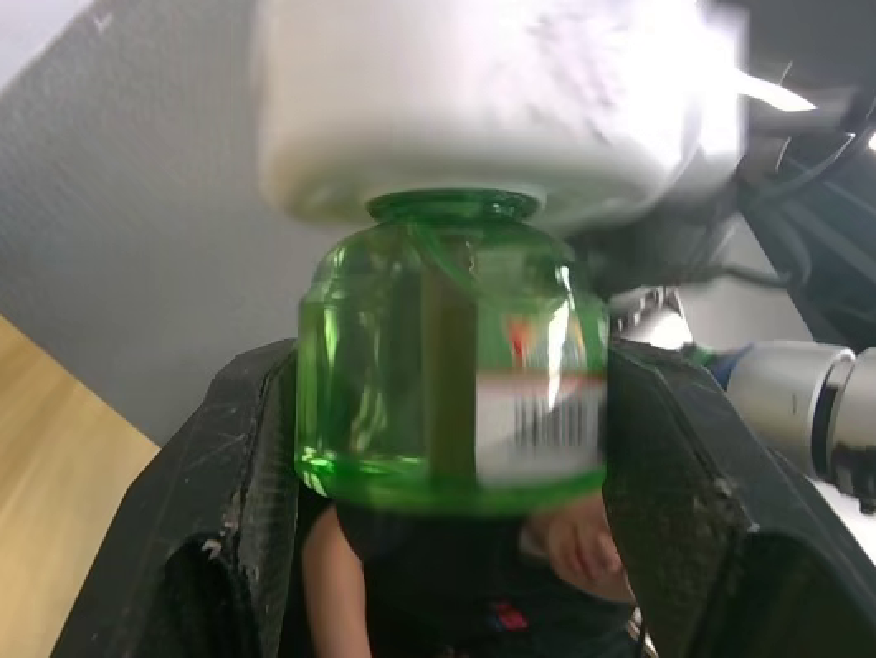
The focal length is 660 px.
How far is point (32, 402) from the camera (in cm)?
40.4
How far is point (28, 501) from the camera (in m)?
0.336
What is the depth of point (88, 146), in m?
0.627
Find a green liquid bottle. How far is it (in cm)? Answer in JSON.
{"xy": [453, 323], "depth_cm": 7.5}
